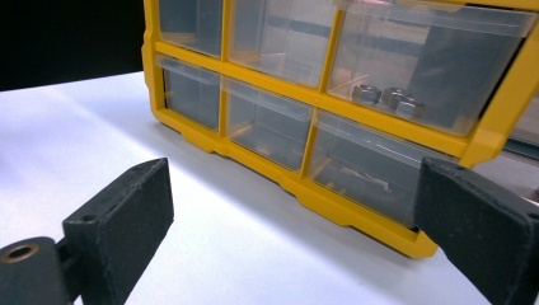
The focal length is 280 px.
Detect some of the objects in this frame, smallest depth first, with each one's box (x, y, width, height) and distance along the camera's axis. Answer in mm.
clear plastic drawer: [327, 0, 209, 136]; 191 mm
metal hex nut: [395, 98, 30, 20]; 210 mm
metal hex nut: [381, 88, 27, 23]; 215 mm
metal hex nut: [352, 85, 29, 20]; 226 mm
yellow storage organizer: [142, 0, 397, 258]; 235 mm
clear plastic drawer: [309, 111, 145, 116]; 249 mm
clear plastic drawer: [229, 0, 107, 86]; 254 mm
clear plastic drawer: [224, 79, 89, 91]; 302 mm
clear plastic drawer: [159, 0, 63, 57]; 318 mm
clear plastic drawer: [156, 56, 64, 75]; 365 mm

